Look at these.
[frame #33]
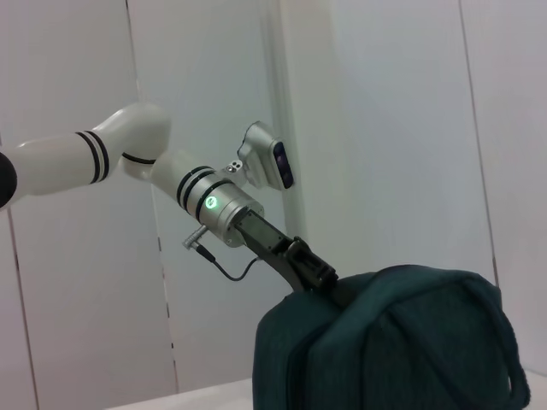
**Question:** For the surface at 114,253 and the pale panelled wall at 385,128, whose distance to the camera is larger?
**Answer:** I think the surface at 114,253.

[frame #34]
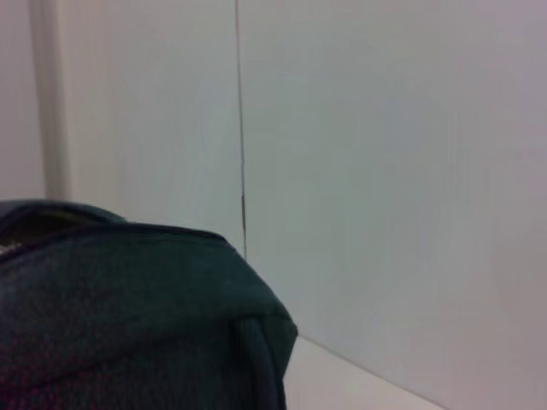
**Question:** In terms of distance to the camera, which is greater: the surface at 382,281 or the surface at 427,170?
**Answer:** The surface at 382,281 is deeper.

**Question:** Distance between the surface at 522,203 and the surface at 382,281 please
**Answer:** ~0.5ft

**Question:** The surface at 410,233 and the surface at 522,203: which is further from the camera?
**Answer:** The surface at 410,233 is the farther one.

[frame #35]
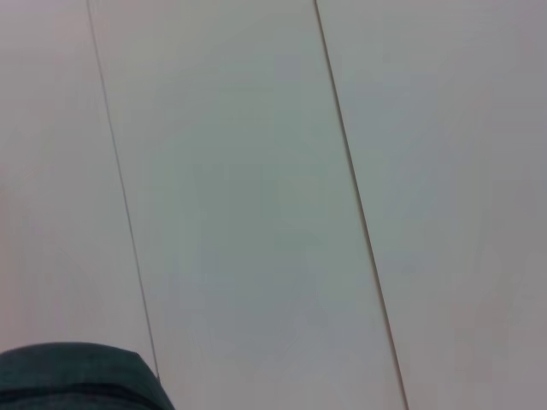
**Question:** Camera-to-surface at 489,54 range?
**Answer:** Its depth is about 1.2ft.

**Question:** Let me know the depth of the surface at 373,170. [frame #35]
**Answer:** 1.4ft or so.

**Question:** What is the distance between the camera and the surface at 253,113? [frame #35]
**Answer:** Its depth is about 1.6ft.

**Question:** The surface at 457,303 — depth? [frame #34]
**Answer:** Around 1.3ft.

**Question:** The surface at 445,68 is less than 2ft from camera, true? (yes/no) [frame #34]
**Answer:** Yes.

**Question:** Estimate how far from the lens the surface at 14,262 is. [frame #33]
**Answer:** 4.6ft from the camera.

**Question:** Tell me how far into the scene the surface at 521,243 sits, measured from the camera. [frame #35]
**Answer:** It's roughly 1.2ft from the lens.

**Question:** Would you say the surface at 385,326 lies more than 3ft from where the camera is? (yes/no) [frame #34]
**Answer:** No.

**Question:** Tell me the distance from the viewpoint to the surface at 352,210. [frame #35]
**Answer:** 1.4ft, roughly.

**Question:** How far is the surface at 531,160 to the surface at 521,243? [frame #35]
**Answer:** 0.2ft

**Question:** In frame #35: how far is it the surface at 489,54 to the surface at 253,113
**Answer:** That's roughly 0.7ft.

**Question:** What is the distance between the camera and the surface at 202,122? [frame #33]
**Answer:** Looks like 4.9ft.

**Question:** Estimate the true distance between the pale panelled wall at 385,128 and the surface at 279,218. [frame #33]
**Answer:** Estimated: 2.2ft.

